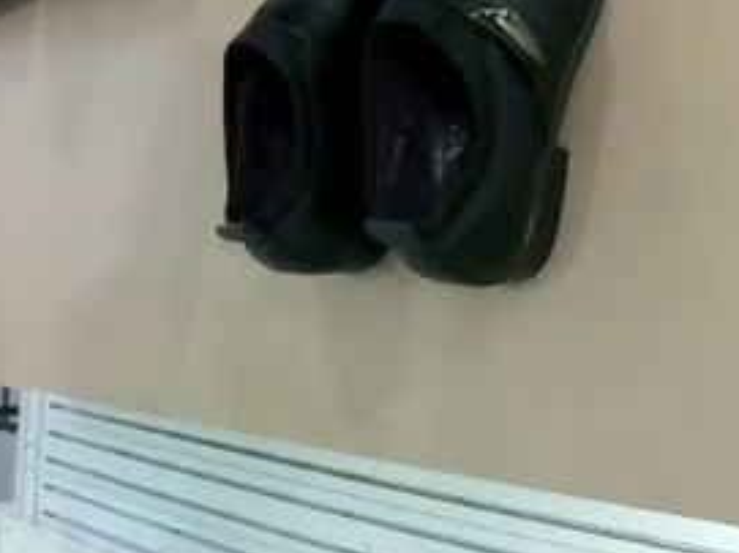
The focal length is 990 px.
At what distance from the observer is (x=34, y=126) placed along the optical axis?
0.840 metres

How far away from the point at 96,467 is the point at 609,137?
68.5cm

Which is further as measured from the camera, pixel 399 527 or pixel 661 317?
pixel 399 527

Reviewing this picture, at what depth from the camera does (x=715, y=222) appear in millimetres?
451

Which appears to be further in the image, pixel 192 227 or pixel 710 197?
pixel 192 227

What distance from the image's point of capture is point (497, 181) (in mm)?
451

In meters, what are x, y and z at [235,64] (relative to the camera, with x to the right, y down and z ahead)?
(-0.072, -0.117, 0.532)

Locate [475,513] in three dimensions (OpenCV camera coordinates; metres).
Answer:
(0.076, 0.167, 0.683)

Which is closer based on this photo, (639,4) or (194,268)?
(639,4)

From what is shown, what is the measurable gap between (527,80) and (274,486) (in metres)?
0.471

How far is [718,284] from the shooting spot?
44.8cm

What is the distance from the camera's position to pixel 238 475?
842 mm

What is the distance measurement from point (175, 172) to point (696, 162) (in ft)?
1.265

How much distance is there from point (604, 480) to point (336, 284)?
0.207 m

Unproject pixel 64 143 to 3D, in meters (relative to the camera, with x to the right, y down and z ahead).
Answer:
(-0.256, -0.116, 0.806)

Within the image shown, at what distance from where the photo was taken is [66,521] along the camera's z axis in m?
1.006

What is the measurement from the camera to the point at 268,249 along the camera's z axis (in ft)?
1.727

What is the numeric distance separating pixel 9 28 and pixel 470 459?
0.629 metres

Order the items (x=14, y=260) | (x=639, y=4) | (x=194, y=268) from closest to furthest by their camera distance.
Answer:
(x=639, y=4)
(x=194, y=268)
(x=14, y=260)

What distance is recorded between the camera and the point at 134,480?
36.76 inches

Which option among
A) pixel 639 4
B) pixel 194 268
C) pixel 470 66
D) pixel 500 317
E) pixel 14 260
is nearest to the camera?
pixel 470 66

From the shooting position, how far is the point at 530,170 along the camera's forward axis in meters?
0.462

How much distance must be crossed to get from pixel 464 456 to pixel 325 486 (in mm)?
266
